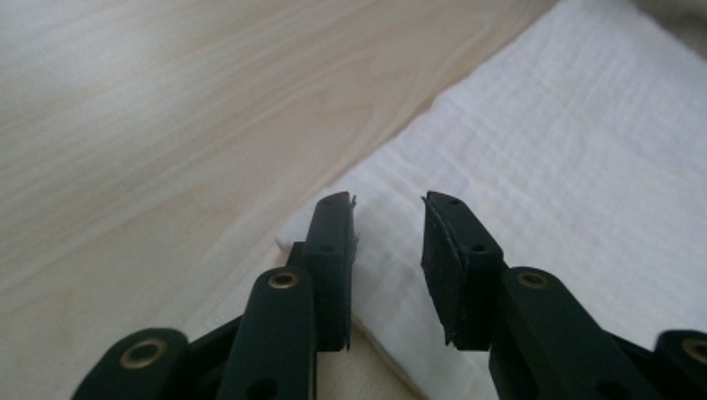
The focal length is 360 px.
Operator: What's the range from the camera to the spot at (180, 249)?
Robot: 122 millimeters
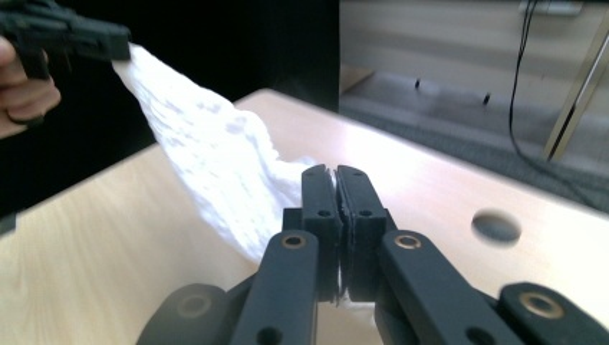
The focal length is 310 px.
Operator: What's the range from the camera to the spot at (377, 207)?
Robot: 82 millimeters
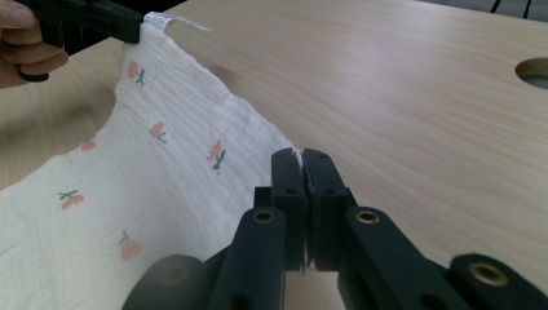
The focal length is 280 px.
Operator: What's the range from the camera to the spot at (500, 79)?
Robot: 241 millimeters
